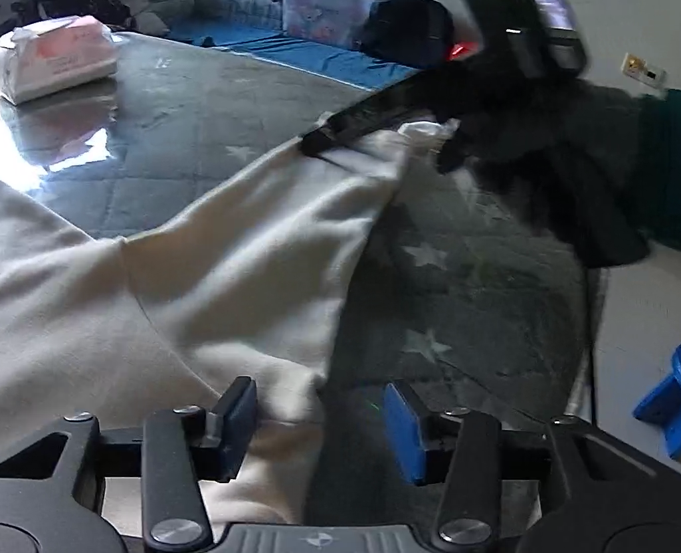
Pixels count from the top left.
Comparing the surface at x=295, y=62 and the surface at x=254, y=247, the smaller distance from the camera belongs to the surface at x=254, y=247.
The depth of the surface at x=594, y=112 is 8 inches.
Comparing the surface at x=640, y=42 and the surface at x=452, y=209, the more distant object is the surface at x=640, y=42.
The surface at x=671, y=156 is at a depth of 8 inches.
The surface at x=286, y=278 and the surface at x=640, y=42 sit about 82 inches from each other.
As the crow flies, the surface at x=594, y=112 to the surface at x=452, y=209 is 5 inches.
